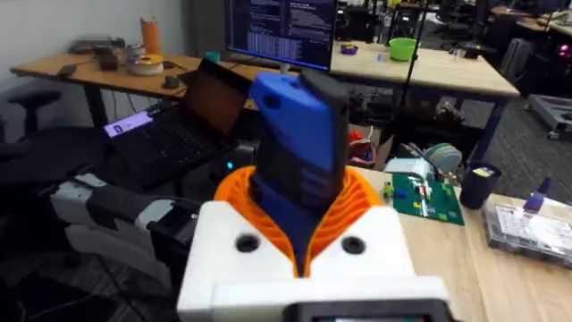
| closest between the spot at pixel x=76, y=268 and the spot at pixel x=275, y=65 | spot at pixel x=76, y=268 |
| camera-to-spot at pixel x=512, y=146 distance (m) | 3.06 |
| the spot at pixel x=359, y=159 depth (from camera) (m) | 1.18 |
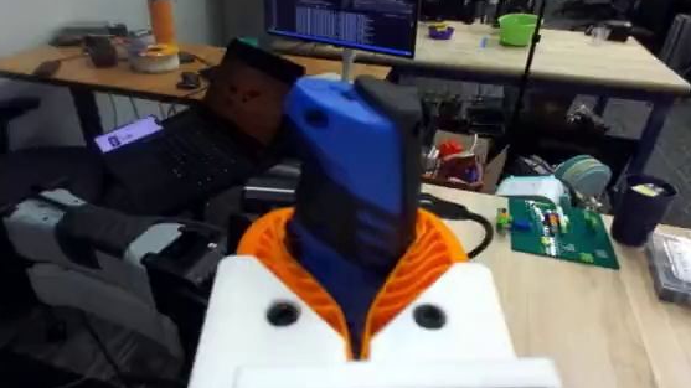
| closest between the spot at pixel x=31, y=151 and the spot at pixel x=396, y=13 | spot at pixel x=396, y=13 |
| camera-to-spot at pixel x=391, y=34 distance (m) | 1.37 |
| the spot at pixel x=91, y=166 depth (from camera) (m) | 1.56 |
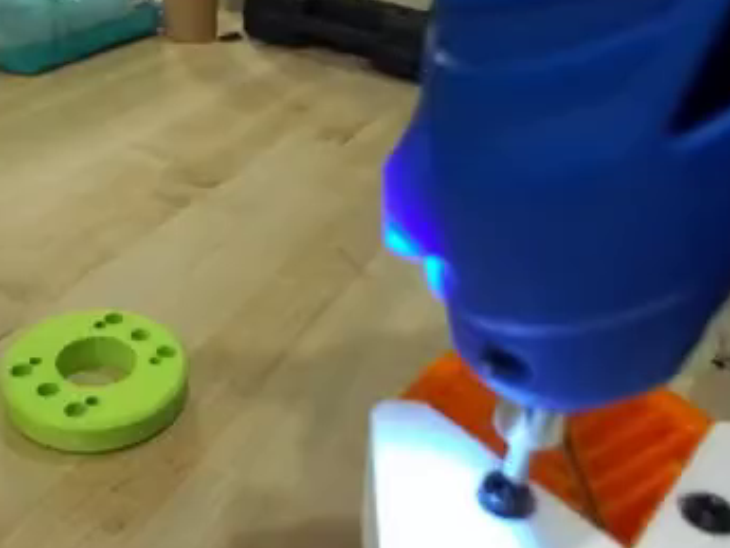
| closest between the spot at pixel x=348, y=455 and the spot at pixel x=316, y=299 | spot at pixel x=348, y=455 |
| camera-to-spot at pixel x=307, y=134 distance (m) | 0.67 |
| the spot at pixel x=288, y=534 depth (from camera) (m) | 0.32 |
